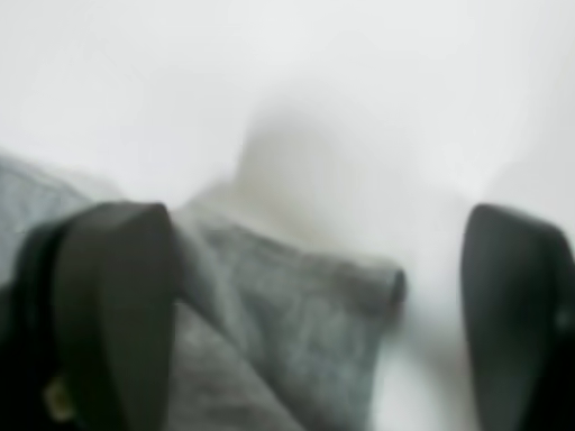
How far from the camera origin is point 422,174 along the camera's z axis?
4.91 inches

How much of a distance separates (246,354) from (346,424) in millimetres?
24

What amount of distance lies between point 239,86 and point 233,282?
52 millimetres

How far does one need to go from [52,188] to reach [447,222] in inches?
4.24

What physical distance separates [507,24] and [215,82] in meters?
0.07

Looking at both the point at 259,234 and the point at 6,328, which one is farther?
the point at 259,234

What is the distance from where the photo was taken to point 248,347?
0.12 meters

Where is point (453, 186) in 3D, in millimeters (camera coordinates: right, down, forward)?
(33, -5, 121)

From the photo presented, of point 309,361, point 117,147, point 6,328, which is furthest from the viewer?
point 117,147

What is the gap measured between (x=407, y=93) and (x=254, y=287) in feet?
0.17

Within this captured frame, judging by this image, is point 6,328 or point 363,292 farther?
point 363,292

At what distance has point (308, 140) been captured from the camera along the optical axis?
0.455ft

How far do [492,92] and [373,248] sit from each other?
0.04 metres

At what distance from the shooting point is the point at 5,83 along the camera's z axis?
0.619 ft

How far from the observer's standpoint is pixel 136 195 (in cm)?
15.7

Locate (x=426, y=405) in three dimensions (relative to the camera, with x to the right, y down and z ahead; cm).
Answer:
(2.7, 3.6, 11.3)

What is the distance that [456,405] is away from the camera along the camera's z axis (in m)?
0.11

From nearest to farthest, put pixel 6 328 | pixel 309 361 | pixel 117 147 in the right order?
pixel 6 328 < pixel 309 361 < pixel 117 147

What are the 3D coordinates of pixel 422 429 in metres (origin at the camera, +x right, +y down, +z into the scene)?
(0.026, 0.041, 0.112)

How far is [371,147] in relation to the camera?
13.1cm

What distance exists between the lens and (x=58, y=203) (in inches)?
6.61

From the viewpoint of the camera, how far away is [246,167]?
144 millimetres
